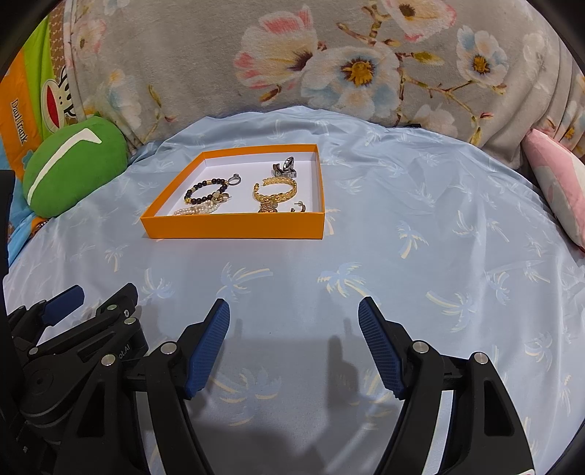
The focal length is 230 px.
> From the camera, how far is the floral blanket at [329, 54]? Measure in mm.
Approx. 332mm.
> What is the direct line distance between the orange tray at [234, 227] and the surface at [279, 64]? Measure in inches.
Approx. 14.9in.
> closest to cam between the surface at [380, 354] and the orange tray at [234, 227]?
The surface at [380, 354].
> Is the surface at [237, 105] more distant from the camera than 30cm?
Yes.
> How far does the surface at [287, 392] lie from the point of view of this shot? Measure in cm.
Approx. 11.6cm.
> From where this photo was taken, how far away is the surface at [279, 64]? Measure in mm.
Approx. 353mm.
